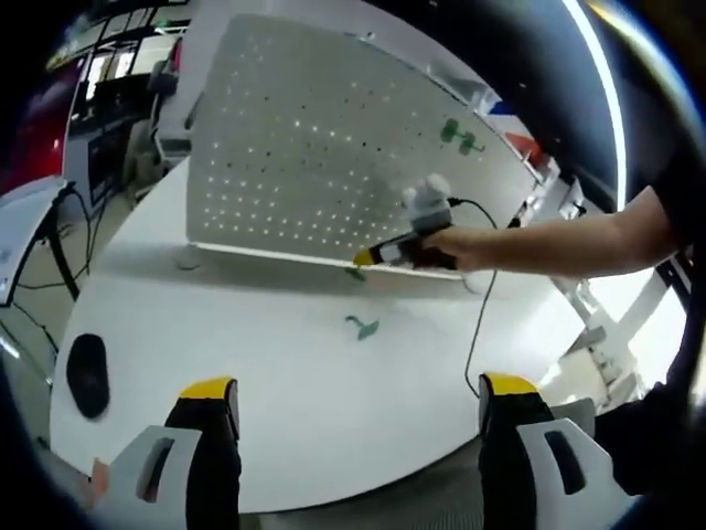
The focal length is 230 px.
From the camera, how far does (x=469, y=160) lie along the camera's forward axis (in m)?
0.373

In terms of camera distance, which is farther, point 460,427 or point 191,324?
point 460,427

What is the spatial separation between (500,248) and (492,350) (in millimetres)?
289

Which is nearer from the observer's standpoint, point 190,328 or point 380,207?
point 190,328

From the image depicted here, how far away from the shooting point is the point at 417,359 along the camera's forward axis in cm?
34.9

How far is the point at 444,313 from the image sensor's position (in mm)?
478

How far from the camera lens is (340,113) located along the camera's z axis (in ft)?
0.876

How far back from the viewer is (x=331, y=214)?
37.8 cm

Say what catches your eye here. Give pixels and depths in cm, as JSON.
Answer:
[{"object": "upright pegboard", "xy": [320, 142], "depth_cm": 29.0}, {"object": "white tabletop", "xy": [276, 375], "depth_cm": 24.4}]

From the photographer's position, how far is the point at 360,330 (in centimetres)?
34.1

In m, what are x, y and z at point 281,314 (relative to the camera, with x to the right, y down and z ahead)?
(-0.105, 0.063, 0.318)

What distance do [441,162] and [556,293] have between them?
5.185 ft

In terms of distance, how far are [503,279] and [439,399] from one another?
72.7 centimetres

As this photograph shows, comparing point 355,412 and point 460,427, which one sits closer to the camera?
point 355,412

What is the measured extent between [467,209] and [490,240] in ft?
0.687

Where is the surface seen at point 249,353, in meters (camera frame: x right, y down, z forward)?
(-0.128, 0.101, 0.250)

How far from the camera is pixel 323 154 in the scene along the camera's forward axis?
0.303 m

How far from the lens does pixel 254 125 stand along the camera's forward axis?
244 mm
